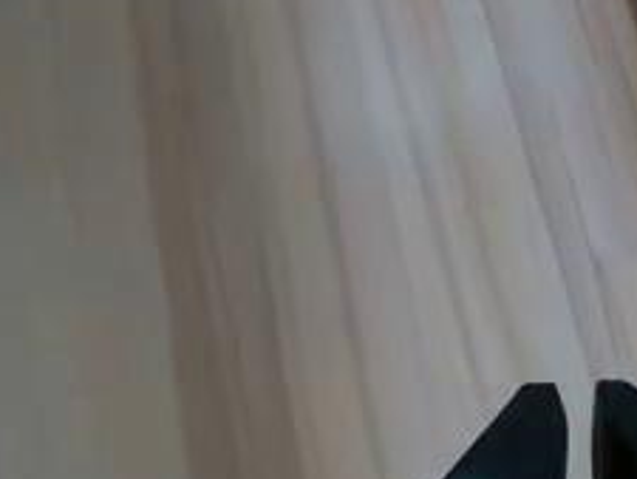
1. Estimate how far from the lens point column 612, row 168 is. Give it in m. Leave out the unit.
0.345
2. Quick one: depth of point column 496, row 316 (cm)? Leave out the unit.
26.5
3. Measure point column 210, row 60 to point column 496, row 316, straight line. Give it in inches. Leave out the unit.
4.2
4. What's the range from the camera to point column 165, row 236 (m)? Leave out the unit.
0.205
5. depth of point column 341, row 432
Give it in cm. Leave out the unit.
21.3
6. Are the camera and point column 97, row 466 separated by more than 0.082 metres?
Yes.
